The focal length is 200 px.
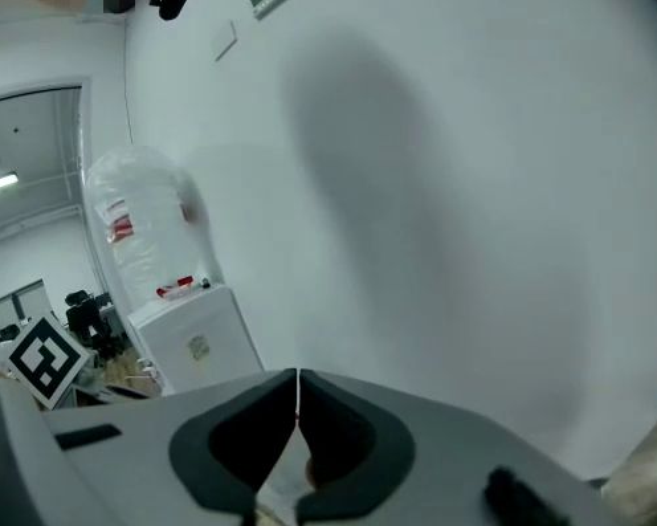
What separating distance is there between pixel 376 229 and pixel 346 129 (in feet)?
0.540

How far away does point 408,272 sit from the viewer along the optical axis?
31.1cm

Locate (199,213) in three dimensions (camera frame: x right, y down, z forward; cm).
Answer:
(-39.3, -15.8, 53.3)

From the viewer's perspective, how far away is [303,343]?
0.478m

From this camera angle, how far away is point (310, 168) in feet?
1.092

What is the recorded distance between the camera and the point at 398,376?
1.228 feet

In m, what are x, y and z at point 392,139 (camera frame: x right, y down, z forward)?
(0.095, -0.174, 0.262)

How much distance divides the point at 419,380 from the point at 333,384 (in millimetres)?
366

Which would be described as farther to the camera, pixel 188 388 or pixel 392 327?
pixel 188 388

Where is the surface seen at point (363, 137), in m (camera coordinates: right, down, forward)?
(0.057, -0.189, 0.279)

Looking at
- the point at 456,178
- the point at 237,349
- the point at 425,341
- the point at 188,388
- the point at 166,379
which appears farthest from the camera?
the point at 237,349

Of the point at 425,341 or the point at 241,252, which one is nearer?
the point at 425,341

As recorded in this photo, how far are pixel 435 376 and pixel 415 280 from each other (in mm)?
200

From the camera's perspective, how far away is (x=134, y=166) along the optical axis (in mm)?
359

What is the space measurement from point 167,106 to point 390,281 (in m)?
0.884

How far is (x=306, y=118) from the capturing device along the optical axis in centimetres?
30.5

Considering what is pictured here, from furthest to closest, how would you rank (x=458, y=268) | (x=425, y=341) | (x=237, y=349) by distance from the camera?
(x=237, y=349)
(x=425, y=341)
(x=458, y=268)

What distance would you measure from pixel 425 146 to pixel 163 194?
24.49 inches

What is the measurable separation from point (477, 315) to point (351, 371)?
288mm

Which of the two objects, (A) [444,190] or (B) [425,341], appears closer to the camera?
(A) [444,190]

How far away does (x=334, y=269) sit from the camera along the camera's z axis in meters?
0.373

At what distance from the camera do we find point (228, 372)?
516 millimetres

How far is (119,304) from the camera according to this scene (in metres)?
0.715
